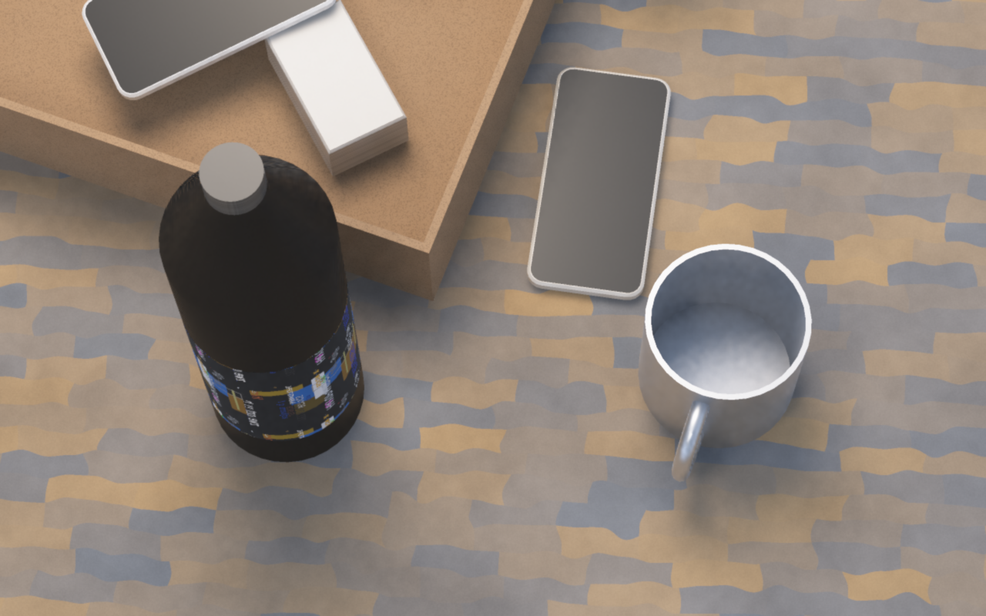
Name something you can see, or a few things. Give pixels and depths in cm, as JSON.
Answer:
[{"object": "phone", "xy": [599, 184], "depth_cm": 150.0}, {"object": "mug", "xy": [722, 347], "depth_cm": 146.8}]

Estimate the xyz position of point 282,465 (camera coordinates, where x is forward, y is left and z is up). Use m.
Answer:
(1.449, 0.120, -0.090)

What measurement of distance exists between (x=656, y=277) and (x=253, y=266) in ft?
1.141

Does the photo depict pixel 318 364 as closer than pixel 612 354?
Yes

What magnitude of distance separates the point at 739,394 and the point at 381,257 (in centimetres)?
22.4

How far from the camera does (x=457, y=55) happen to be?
153.6cm

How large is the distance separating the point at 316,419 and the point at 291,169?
198 millimetres

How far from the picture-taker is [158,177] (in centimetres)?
146.1

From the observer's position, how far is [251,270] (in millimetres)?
1212

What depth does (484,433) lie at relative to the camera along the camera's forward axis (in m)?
1.455

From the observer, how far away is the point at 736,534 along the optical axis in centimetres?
143.2

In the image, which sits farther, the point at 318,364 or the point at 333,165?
the point at 333,165

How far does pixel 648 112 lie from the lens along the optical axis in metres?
1.516

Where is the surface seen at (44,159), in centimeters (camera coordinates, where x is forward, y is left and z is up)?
(150.4, 26.5, 8.8)

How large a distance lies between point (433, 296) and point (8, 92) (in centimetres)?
29.0

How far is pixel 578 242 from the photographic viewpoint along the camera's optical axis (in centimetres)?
148.7

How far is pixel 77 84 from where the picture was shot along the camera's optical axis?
1532mm
